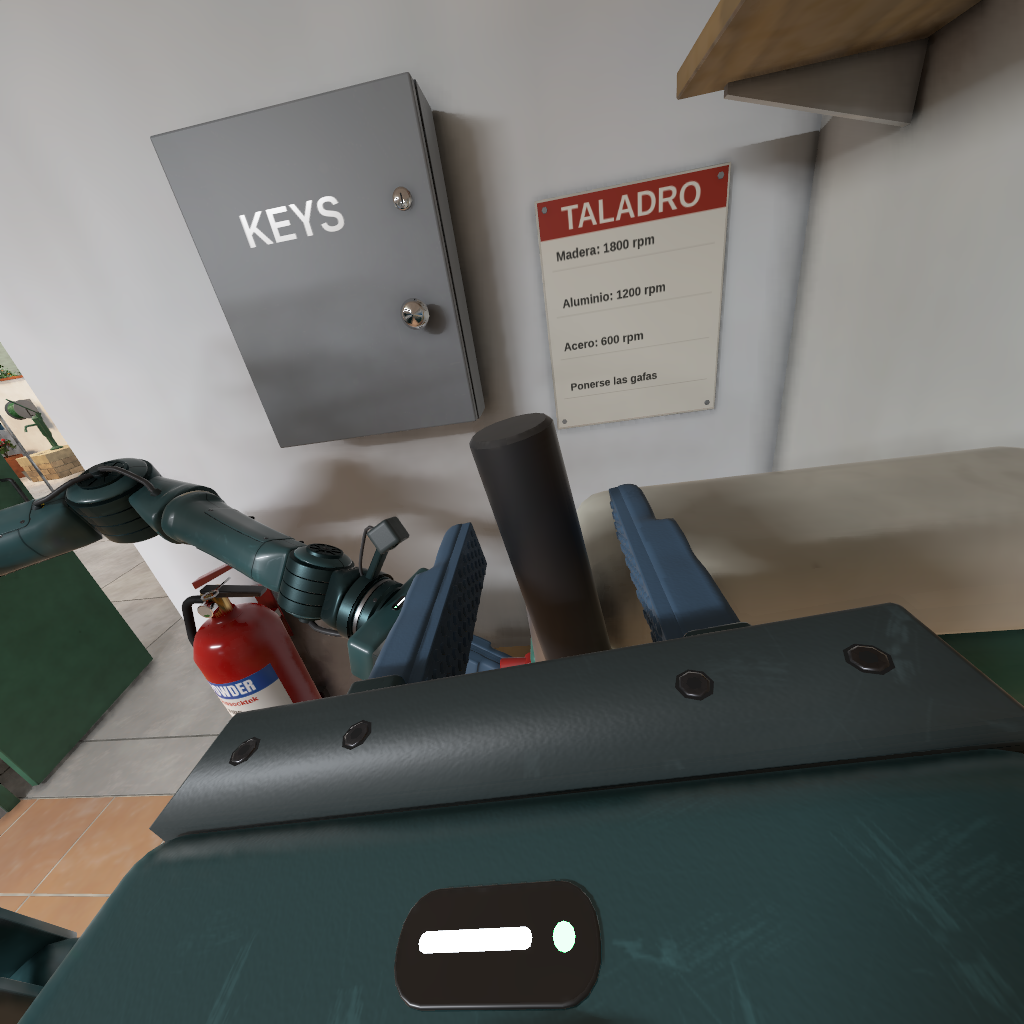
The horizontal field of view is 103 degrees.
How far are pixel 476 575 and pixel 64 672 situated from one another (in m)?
2.69

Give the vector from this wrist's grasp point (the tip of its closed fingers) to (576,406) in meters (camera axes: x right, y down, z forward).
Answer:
(0.088, -0.170, 0.478)

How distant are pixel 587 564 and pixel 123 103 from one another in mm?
816

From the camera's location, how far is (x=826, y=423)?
0.52 metres

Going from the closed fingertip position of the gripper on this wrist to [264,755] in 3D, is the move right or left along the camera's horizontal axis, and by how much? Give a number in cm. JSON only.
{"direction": "left", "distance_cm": 5.2}

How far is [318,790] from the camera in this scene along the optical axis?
0.06 m

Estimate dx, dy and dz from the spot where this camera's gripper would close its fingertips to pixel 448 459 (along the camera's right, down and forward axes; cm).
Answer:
(-12.0, -9.5, 53.7)

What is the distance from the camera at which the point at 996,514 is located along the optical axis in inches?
6.16

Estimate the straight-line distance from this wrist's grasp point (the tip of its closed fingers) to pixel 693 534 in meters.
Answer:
0.07

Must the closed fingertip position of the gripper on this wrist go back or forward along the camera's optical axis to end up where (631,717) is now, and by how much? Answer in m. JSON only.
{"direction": "back", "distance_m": 0.100}

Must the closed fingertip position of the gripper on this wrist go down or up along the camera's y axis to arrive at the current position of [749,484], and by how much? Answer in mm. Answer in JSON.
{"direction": "up", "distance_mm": 20}

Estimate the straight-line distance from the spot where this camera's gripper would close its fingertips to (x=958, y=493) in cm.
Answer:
18.0

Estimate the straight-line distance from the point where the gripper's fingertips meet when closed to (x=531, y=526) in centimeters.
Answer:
3.3

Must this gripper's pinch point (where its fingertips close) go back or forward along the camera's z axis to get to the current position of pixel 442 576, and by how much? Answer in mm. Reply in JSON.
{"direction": "back", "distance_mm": 31}

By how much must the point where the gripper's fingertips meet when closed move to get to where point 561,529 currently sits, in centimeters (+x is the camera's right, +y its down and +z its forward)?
(0.3, -0.1, -3.0)

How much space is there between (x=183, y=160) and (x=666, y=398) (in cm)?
66.0

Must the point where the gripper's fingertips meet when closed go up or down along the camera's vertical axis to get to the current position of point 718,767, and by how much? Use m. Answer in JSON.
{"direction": "down", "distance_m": 0.022}

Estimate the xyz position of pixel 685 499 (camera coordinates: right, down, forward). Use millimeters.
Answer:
(88, -6, 205)

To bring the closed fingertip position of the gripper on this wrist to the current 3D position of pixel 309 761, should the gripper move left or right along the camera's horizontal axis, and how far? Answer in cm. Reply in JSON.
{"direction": "left", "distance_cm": 4.3}

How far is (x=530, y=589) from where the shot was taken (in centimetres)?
13.3
